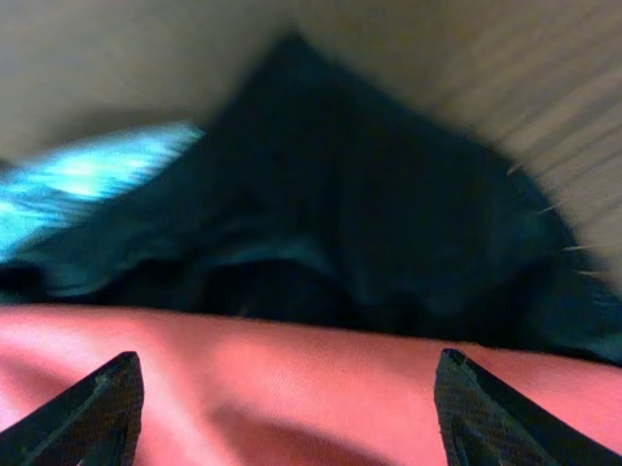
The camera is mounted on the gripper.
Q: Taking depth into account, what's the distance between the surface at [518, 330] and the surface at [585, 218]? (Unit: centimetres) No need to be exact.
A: 4 cm
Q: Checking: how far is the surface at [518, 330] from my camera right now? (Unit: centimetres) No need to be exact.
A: 13 cm
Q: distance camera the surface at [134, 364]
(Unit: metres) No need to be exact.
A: 0.09 m
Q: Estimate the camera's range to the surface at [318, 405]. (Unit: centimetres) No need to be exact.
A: 10 cm
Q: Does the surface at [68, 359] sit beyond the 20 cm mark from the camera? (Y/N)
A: N
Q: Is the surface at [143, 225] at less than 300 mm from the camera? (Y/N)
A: Y
